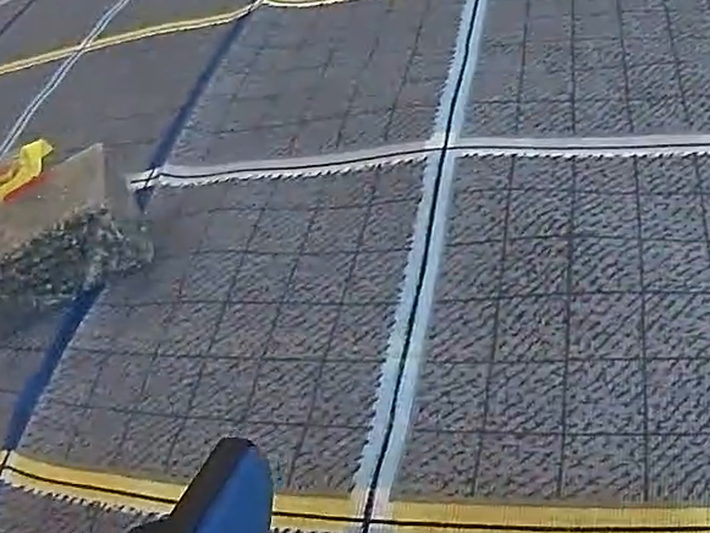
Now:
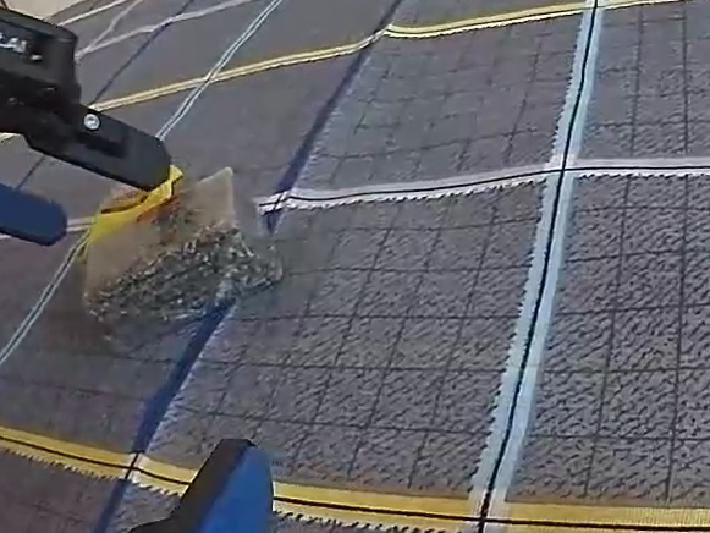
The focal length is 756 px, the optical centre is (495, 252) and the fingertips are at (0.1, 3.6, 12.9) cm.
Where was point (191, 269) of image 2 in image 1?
[59, 252]
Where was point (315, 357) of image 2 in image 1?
[188, 346]
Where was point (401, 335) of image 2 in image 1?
[276, 322]
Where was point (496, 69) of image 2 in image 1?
[377, 41]
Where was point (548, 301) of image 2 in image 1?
[429, 287]
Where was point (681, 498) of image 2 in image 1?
[573, 496]
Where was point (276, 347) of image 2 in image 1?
[147, 335]
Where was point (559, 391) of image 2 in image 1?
[442, 383]
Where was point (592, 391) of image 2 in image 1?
[476, 383]
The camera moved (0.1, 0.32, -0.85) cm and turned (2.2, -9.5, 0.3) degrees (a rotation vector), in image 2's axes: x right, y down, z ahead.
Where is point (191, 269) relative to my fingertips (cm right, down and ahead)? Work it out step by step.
Same point in image 1: (59, 252)
Lens distortion: too large to triangulate
Depth ≈ 21.6 cm
Right of the camera ≈ -9.2 cm
Down from the camera ≈ 0.5 cm
Offset = (right, down, depth) − fingertips = (-9.2, 0.5, 21.6) − (0.1, 3.6, 12.9) = (-9.3, -3.1, 8.7) cm
If I closed now, would that point be between the fingertips? no
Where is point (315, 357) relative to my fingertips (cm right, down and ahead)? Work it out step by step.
Same point in image 1: (188, 346)
Lens distortion: too large to triangulate
Depth ≈ 20.0 cm
Right of the camera ≈ -4.9 cm
Down from the camera ≈ 2.9 cm
Offset = (right, down, depth) − fingertips = (-4.9, 2.9, 20.0) − (0.1, 3.6, 12.9) = (-5.0, -0.7, 7.1) cm
If I closed now, would that point be between the fingertips? no
